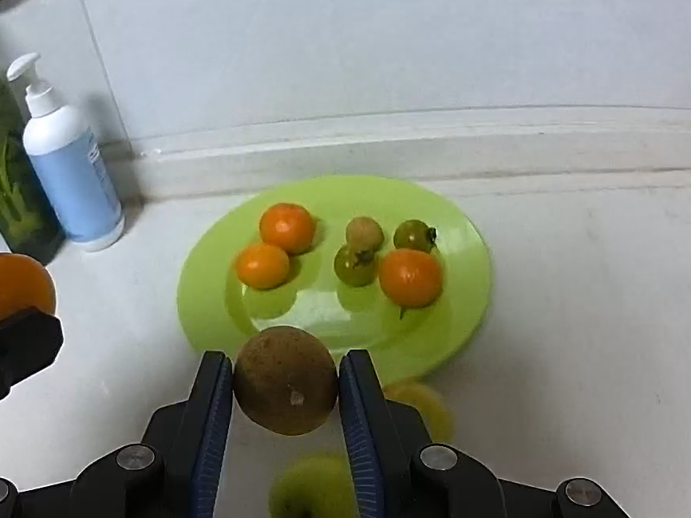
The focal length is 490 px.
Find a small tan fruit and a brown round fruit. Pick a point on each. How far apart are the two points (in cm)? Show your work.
Small tan fruit: at (364, 232), depth: about 35.8 cm
Brown round fruit: at (286, 380), depth: about 11.5 cm
Gap in the image plane: about 6.8 cm
Depth gap = 35.8 - 11.5 = 24.3 cm
Total distance = sqrt(gap in the image plane^2 + depth gap^2) = sqrt(6.8^2 + 24.3^2) = 25.2 cm
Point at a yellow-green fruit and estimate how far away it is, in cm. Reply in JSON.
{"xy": [314, 498], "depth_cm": 19.4}
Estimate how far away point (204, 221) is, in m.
0.45
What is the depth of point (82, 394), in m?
0.31
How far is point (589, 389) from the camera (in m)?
0.25
